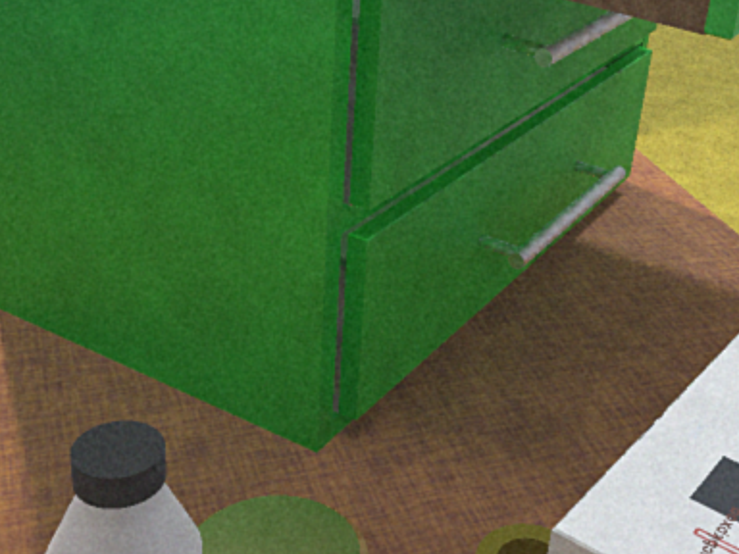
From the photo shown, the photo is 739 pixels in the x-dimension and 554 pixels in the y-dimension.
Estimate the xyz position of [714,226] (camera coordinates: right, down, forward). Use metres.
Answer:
(0.286, -0.042, 0.891)

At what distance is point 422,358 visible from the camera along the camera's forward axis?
68.0 centimetres

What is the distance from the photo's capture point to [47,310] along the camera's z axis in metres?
0.71

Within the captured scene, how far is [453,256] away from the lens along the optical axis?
0.67 m

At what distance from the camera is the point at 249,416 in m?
0.65

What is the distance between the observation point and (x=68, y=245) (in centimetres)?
67.4

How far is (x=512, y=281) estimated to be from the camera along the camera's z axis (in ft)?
2.62

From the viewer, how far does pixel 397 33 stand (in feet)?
1.73

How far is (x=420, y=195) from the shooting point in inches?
24.36

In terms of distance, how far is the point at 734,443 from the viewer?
34.4 cm
